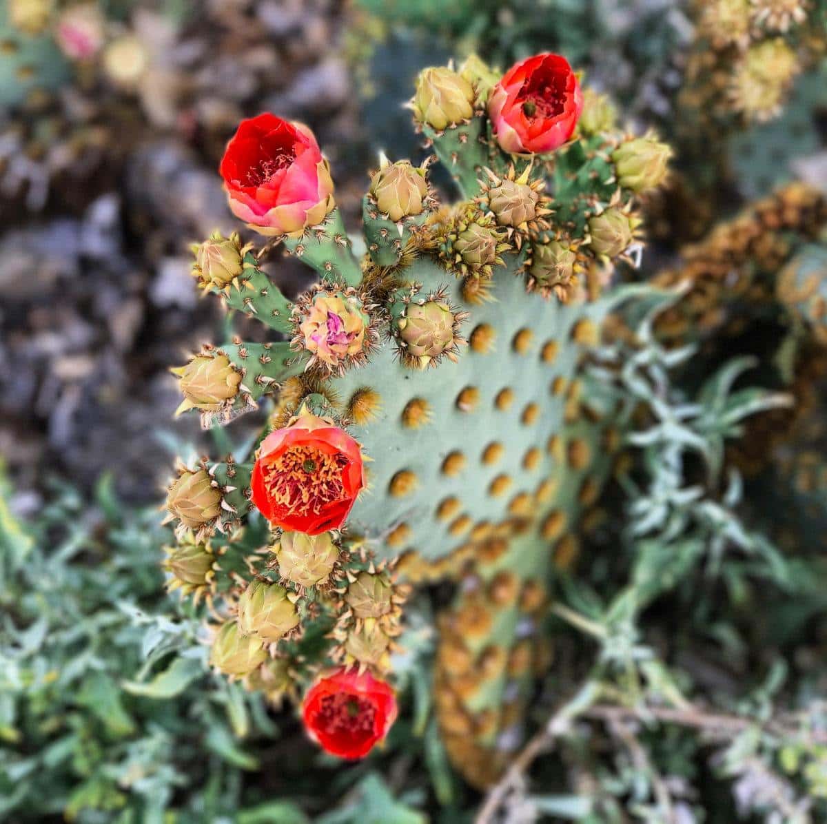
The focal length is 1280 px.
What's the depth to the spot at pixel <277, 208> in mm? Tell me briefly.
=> Its depth is about 546 mm.
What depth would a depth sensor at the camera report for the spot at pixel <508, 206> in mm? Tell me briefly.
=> 590 mm or so.
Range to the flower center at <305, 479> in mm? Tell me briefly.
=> Maybe 534 mm.
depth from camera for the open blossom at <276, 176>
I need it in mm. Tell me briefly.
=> 544 mm, roughly.
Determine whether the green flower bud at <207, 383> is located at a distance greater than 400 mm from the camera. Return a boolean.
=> true
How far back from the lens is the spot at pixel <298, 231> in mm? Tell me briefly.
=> The camera is 562 mm from the spot at pixel <298, 231>.
